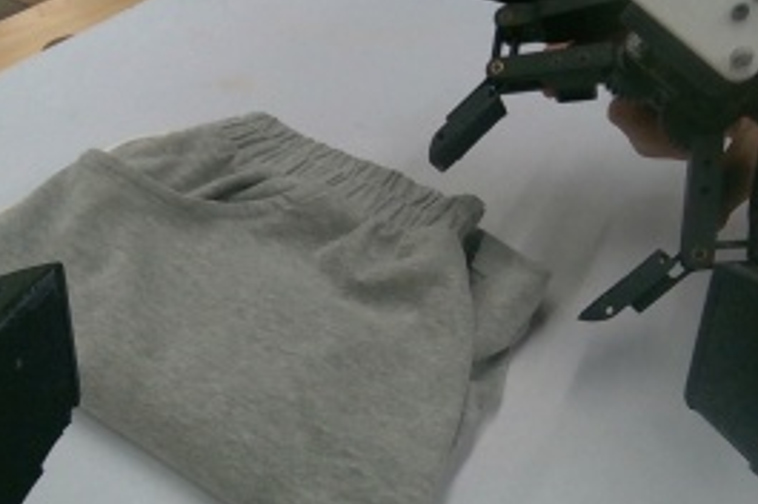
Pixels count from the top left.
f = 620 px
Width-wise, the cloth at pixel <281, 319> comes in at 20.6 cm.
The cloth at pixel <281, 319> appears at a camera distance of 25.3 cm.
